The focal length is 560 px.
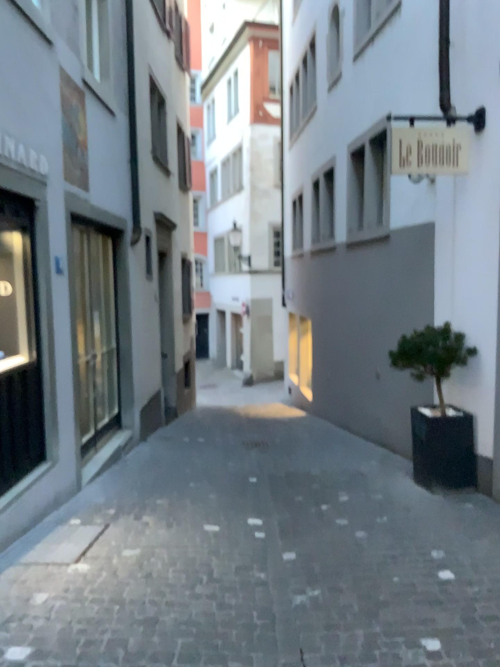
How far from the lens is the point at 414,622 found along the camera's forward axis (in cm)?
262

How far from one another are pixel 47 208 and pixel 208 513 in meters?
2.70

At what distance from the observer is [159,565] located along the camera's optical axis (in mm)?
3295

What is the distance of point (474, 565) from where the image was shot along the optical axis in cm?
322

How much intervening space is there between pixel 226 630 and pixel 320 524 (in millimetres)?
1604

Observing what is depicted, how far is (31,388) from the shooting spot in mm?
4328

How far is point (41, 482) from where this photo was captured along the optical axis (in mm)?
4332

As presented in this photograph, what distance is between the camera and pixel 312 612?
2.76 metres

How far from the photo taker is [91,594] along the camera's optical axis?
2.92m

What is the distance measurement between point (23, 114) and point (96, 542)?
3070 millimetres

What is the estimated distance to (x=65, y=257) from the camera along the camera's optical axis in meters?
4.79

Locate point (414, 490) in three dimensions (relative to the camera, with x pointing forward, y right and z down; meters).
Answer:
(4.74, 1.39, 1.38)

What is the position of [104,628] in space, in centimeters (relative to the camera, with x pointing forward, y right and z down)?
(259, -67, 139)

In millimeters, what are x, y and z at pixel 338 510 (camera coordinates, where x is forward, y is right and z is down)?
(4328, 689, 1417)

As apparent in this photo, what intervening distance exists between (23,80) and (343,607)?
4.11m

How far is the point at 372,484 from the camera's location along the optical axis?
16.3ft
